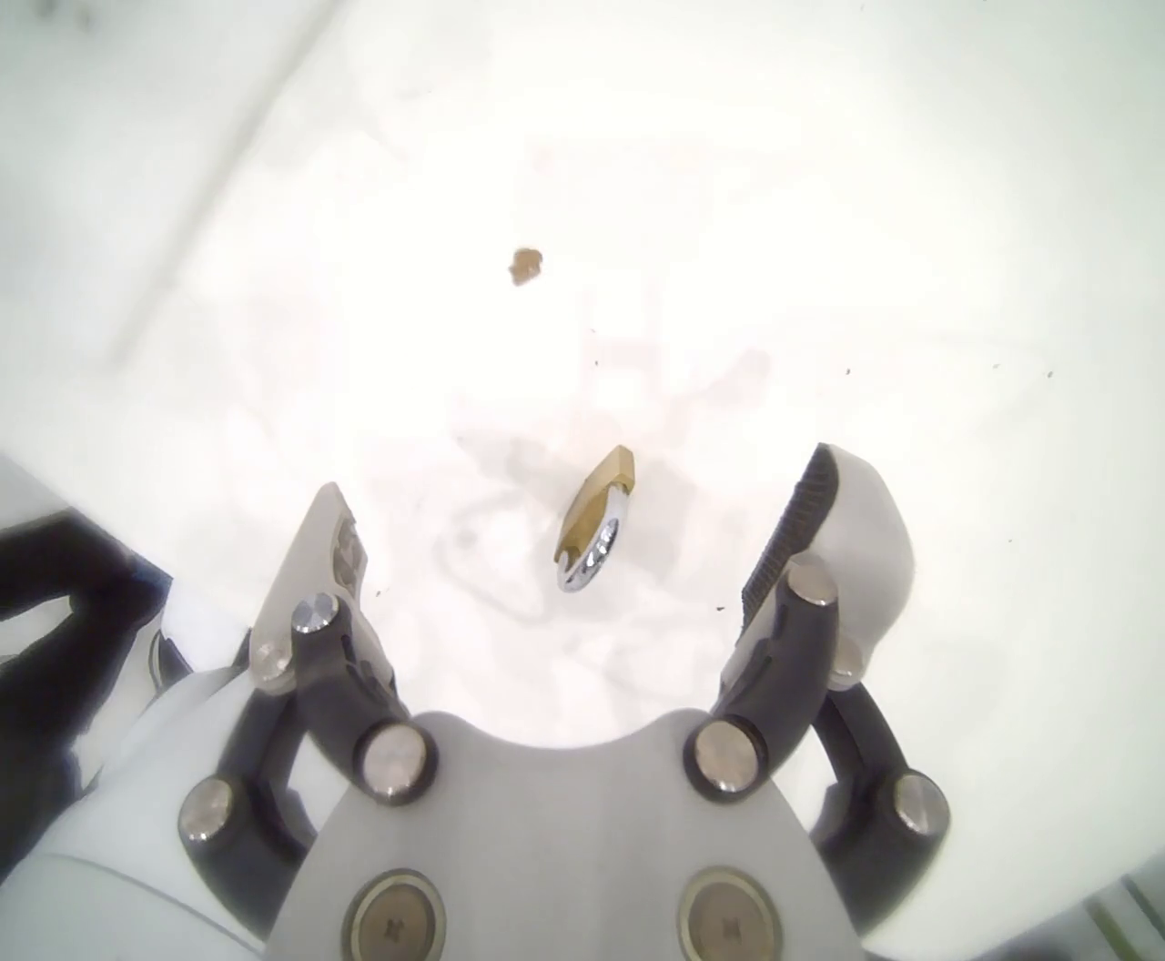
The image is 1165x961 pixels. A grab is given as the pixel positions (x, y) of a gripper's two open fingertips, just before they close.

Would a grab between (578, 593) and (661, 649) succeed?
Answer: No

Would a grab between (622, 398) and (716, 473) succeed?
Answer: No

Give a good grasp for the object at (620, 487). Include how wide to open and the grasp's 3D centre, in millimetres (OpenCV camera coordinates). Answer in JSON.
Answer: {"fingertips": [[559, 494], [626, 545]], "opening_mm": 32, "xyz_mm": [6, 22, 163]}

